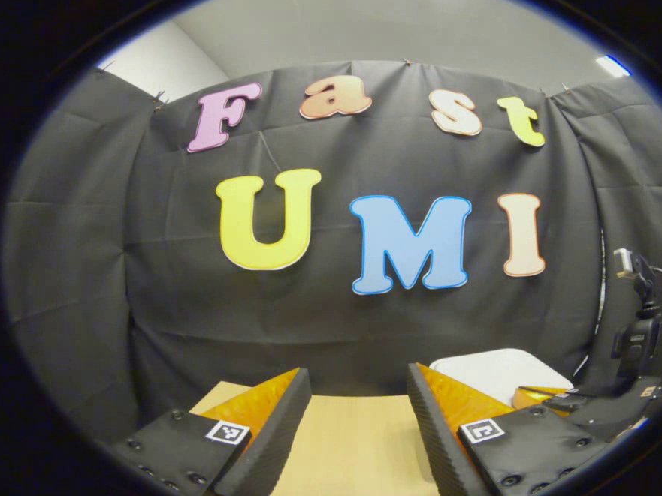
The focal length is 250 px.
What is the depth value of the spot at pixel column 495, row 282?
Answer:
Somewhere near 66 cm.
Depth estimate for the spot at pixel column 297, row 82, please.
Answer:
Its depth is about 83 cm.
Tell me the distance from the camera to the spot at pixel column 319, row 287.
Answer:
It's about 73 cm away.
What's the range from the camera to the spot at pixel column 506, row 136?
Answer:
The spot at pixel column 506, row 136 sits about 70 cm away.
